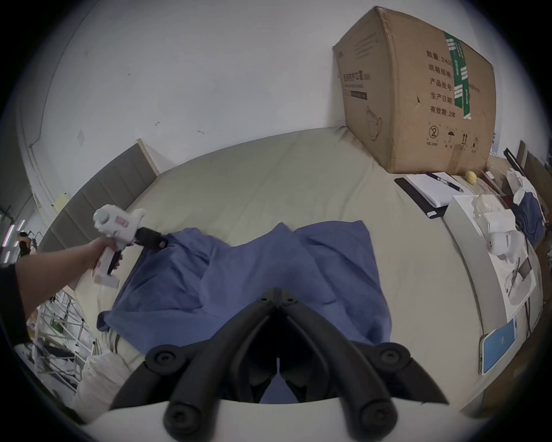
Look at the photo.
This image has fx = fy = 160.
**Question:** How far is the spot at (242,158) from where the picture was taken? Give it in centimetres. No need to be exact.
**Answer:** 73cm.

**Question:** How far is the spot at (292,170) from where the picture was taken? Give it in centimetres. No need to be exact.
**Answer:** 51cm.

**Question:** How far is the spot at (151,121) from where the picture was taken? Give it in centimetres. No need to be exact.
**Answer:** 86cm.

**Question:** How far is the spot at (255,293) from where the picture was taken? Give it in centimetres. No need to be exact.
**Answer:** 24cm.

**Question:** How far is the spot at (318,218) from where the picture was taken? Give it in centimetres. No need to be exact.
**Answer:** 34cm.

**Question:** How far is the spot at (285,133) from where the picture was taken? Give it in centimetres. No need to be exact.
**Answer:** 89cm.

